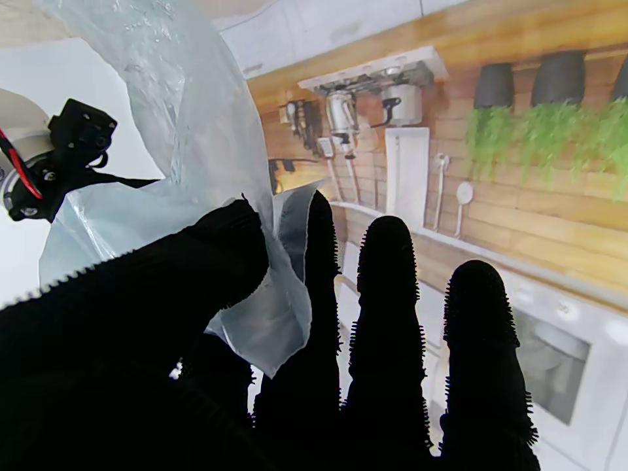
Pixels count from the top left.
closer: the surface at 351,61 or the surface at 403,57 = surface at 403,57
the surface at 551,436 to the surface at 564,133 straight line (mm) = 380
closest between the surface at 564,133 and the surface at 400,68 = surface at 564,133
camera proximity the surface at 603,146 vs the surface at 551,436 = surface at 603,146
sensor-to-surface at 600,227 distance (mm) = 385
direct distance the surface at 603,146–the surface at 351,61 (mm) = 442
